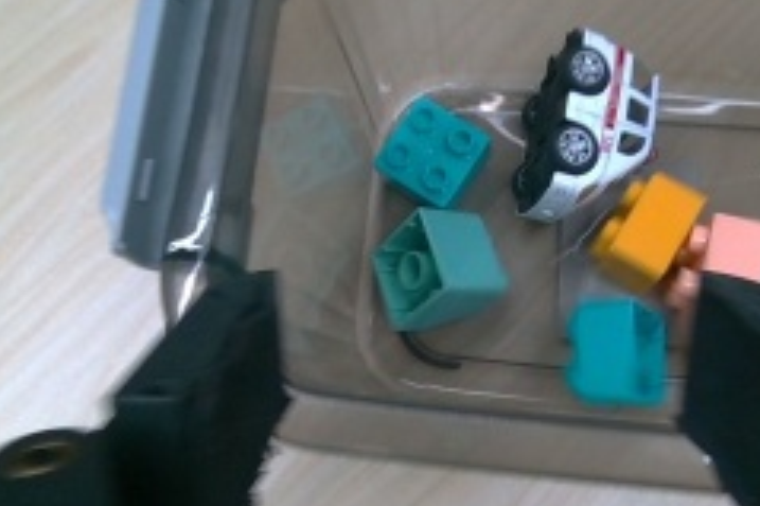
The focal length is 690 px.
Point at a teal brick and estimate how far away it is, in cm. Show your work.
Location: (443, 278)
Edges: (381, 284), (495, 246)
Span in pixels = √((495 - 381)² + (284 - 246)²) = 120 px
Physical span ≈ 4.3 cm
Depth = focal length × physical span / span in pixels = 690 × 4.3 / 120 = 24.7 cm
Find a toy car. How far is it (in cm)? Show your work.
Location: (586, 119)
Edges: (576, 203), (601, 37)
Span in pixels = √((601 - 576)² + (203 - 37)²) = 168 px
Physical span ≈ 5.8 cm
Depth = focal length × physical span / span in pixels = 690 × 5.8 / 168 = 23.8 cm
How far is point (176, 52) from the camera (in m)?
0.162
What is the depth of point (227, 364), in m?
0.078
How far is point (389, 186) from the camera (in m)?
0.268
